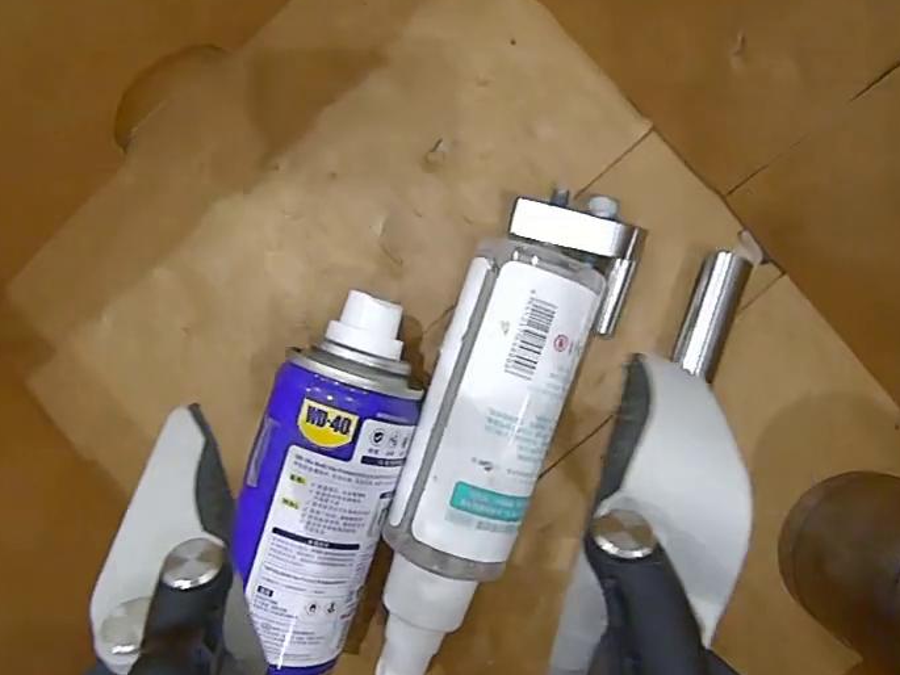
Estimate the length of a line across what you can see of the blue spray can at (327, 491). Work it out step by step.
Actual span ~ 4.0 cm
Edges: (247, 465), (383, 510)
Span in the image = sqrt((383 - 247)**2 + (510 - 465)**2) = 143 px
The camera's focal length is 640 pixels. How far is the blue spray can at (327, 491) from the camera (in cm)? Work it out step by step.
Distance from the camera = focal length * actual span / span in the image = 640 * 4.0 / 143 = 17.9 cm
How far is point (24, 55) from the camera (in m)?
0.157
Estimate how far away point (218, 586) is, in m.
0.078
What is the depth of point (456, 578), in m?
0.182
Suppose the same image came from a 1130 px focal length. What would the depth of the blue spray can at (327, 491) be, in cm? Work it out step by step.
Distance from the camera = focal length * actual span / span in the image = 1130 * 4.0 / 143 = 31.6 cm
